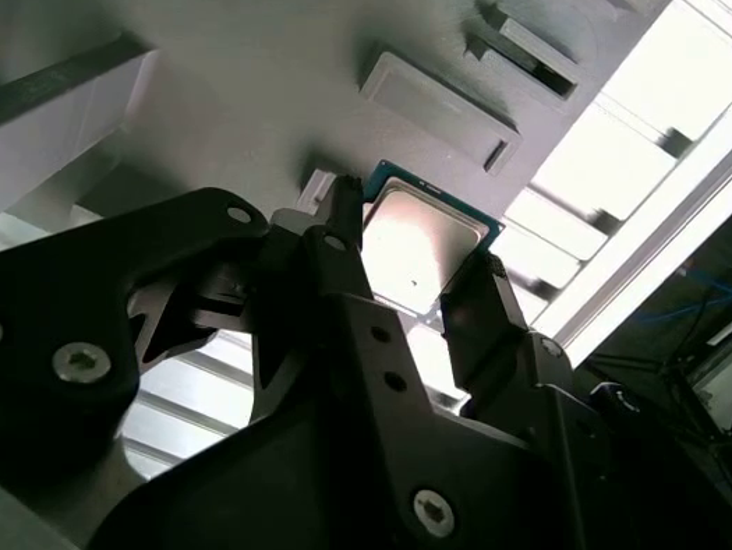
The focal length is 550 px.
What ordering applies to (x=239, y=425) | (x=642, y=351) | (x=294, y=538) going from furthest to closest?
(x=642, y=351) → (x=239, y=425) → (x=294, y=538)

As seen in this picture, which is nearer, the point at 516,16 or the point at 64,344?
the point at 64,344

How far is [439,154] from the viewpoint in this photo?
0.21 metres

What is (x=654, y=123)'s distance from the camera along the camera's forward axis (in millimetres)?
209

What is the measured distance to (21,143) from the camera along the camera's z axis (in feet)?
0.43

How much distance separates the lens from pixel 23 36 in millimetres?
192

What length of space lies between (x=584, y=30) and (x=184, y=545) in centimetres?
19.4

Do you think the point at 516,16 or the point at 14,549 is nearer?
the point at 14,549

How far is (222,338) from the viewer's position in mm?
271

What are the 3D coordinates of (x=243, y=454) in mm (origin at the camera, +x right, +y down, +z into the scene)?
(-15, 22, 67)

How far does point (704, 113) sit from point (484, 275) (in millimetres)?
130

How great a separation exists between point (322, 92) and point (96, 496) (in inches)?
6.45

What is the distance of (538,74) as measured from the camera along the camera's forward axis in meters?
0.19

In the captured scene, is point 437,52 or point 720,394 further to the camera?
point 720,394

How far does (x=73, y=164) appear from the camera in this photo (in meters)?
0.22

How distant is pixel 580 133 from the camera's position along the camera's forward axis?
8.31 inches

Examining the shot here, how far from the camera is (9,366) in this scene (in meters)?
0.06

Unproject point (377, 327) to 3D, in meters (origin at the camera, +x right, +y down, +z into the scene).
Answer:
(0.002, 0.008, 0.090)

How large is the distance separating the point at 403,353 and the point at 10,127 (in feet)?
0.34

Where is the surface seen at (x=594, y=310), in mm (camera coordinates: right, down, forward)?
(107, 17, 255)

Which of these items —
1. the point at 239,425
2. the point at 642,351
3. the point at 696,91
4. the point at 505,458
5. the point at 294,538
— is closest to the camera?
the point at 294,538

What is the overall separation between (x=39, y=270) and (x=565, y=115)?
0.18 meters
